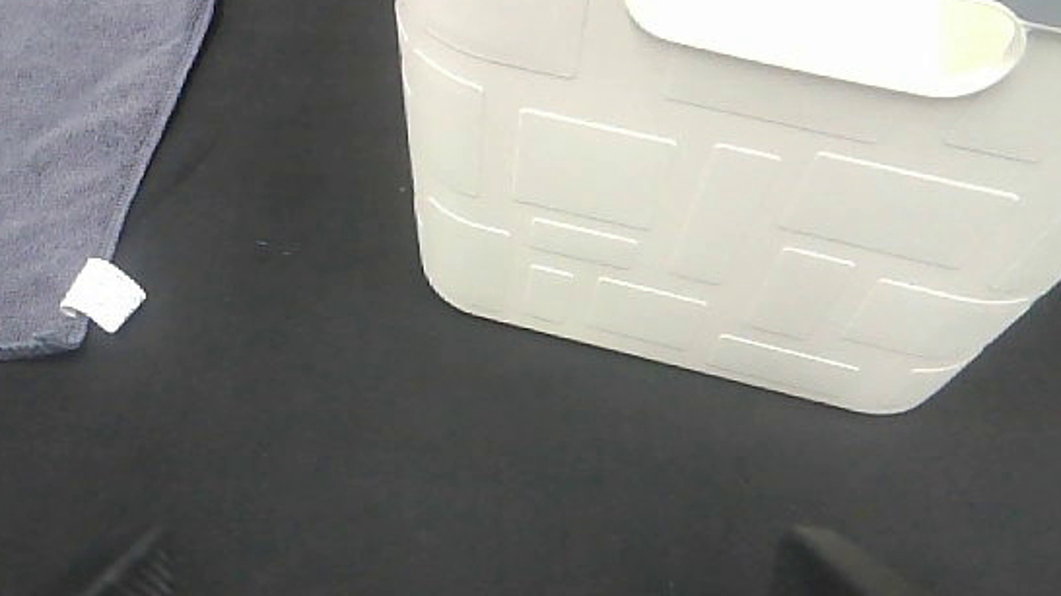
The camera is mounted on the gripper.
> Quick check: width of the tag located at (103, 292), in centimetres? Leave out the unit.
2.7
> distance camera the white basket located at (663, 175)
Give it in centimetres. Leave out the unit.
28.9
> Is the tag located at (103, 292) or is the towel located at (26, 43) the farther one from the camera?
towel
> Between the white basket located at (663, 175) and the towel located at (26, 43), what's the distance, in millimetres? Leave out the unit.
337
